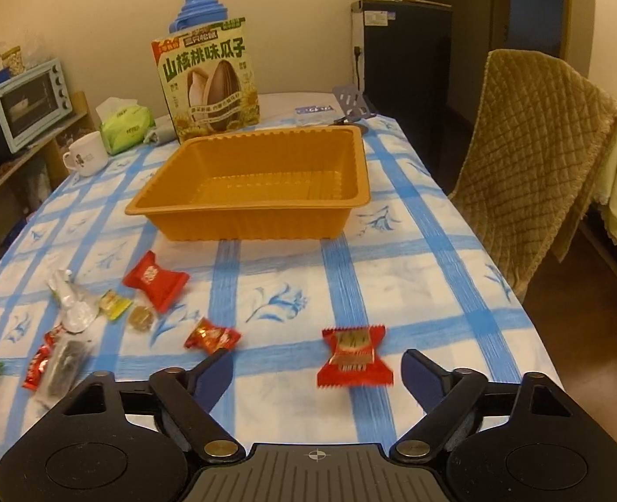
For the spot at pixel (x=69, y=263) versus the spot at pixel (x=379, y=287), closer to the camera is the spot at pixel (x=379, y=287).
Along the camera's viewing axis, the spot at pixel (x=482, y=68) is 2195 millimeters out.
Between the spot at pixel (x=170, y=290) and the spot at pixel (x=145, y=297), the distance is 40 millimeters.
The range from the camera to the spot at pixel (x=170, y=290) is 309 millimeters.
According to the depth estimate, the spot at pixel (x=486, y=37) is 1954 millimeters from the camera.
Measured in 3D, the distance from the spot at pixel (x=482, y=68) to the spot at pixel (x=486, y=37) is 303 millimeters.
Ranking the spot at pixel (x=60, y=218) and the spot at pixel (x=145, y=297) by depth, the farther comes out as the spot at pixel (x=60, y=218).
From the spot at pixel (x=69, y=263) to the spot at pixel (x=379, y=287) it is 423 millimeters.
